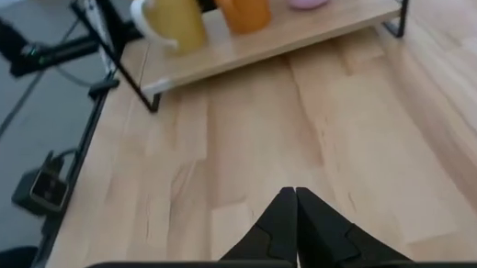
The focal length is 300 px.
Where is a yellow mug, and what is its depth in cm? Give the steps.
Position in the image: (165, 12)
Opposite edges: (134, 23), (198, 4)
Size in pixels = sqrt((198 - 134)^2 + (23 - 4)^2) = 67 px
Real size: about 9.9 cm
Depth = focal length * real size / size in pixels = 300 * 9.9 / 67 = 44.3 cm
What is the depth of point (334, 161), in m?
0.335
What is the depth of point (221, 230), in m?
0.313
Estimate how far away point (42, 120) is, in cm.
209.2
